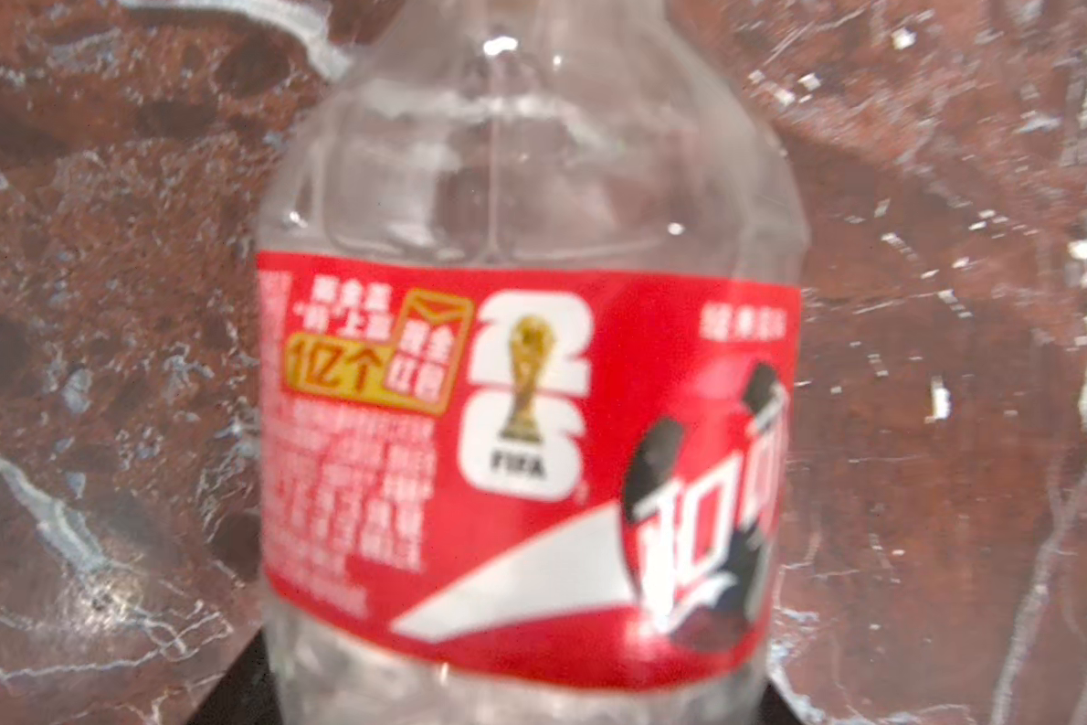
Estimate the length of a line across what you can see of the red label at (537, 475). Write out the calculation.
Real span ≈ 5.2 cm
Edge pixels: (263, 460), (777, 489)
Span in the image = √((777 − 263)² + (489 − 460)²) = 515 px
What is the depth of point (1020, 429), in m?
0.216
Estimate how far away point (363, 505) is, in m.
0.057
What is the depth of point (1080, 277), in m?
0.226
